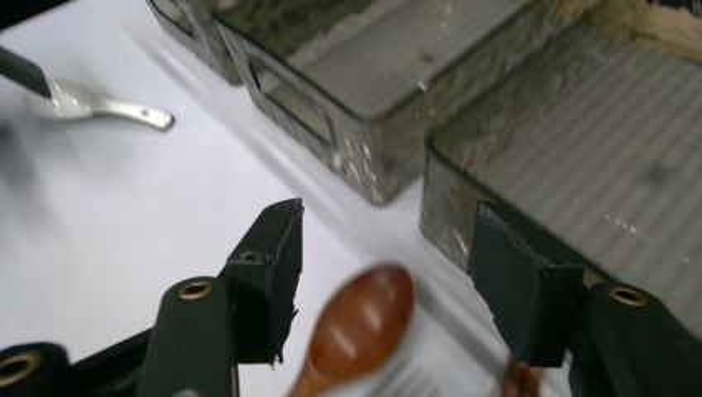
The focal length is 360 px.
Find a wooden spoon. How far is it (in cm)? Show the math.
Position in the image: (366, 313)
Endpoints: (321, 316), (388, 356)
Size in the image = sqrt((388 - 321)^2 + (356 - 316)^2) = 78 px
Real size ≈ 3.8 cm
Depth = focal length * real size / size in the image = 360 * 3.8 / 78 = 17.5 cm
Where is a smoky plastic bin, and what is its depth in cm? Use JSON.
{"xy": [361, 70], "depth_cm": 29.9}
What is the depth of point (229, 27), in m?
0.218
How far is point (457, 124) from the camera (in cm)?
15.9
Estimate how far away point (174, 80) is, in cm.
32.7
